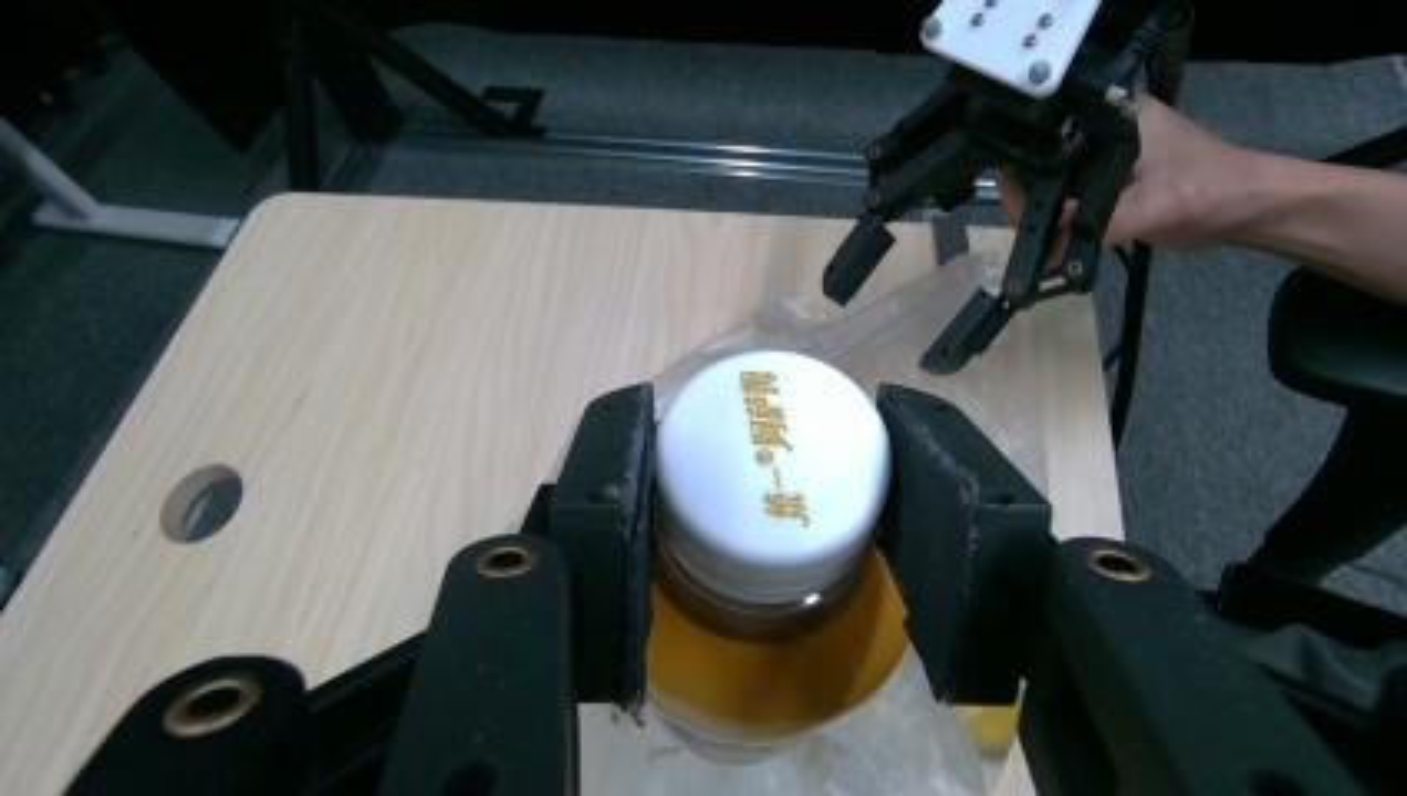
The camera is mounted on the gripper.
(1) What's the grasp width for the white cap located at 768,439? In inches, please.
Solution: 1.2 in
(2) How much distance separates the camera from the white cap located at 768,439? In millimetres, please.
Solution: 93 mm
